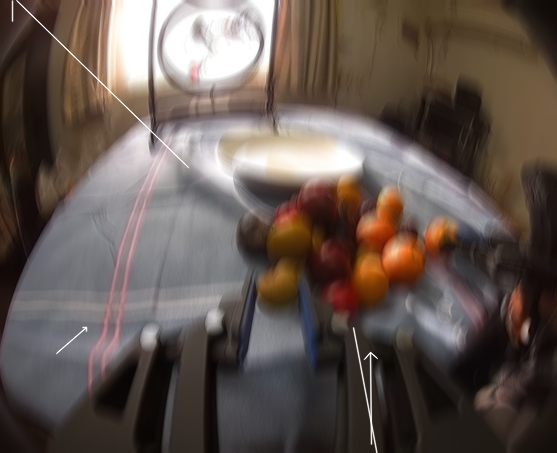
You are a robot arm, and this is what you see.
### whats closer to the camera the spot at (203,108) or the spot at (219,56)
the spot at (219,56)

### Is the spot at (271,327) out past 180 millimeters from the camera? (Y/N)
N

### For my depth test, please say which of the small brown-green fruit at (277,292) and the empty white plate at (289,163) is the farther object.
the empty white plate

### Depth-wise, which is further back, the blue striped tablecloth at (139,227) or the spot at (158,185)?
the spot at (158,185)

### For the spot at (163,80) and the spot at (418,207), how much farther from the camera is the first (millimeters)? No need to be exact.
602 millimeters

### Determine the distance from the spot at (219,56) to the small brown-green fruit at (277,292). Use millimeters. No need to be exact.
620 millimeters

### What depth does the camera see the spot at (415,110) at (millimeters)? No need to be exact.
1279 millimeters

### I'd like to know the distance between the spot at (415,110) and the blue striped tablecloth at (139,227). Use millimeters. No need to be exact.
1926 millimeters

